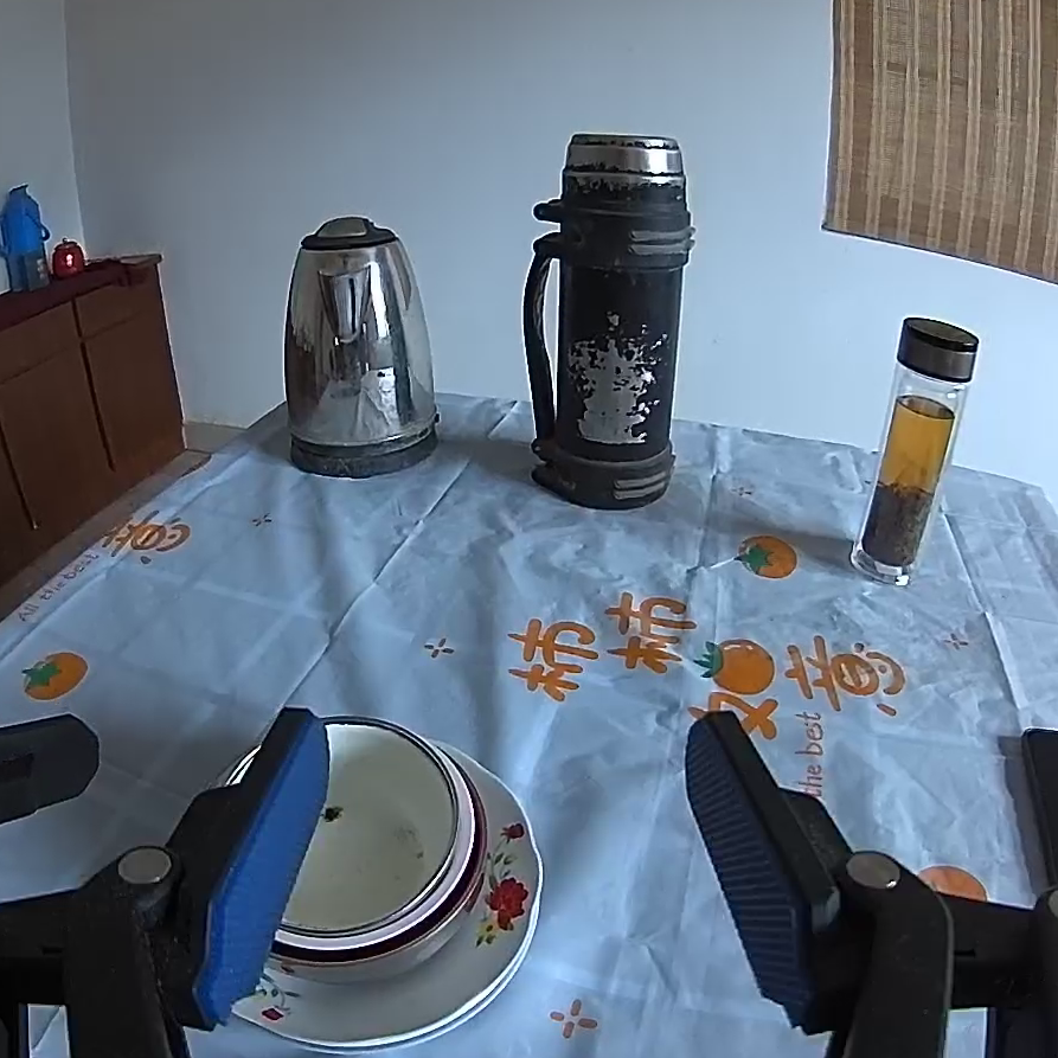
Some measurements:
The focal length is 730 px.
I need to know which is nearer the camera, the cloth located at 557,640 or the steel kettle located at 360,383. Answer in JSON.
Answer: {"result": "cloth"}
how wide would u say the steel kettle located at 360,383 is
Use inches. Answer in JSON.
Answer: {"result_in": 5.7}
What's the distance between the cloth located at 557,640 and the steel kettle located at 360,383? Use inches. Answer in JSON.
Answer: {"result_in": 13.4}
